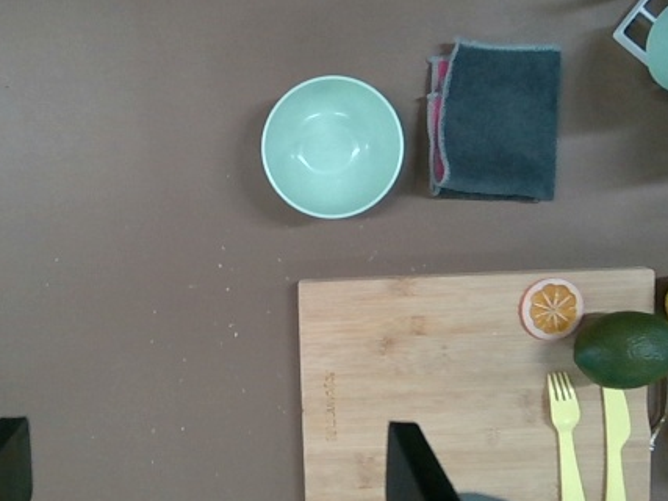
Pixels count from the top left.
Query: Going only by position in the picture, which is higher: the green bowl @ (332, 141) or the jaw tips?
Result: the green bowl @ (332, 141)
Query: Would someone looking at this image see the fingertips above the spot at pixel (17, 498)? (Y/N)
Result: Y
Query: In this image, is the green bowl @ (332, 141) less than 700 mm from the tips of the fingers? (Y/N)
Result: Y
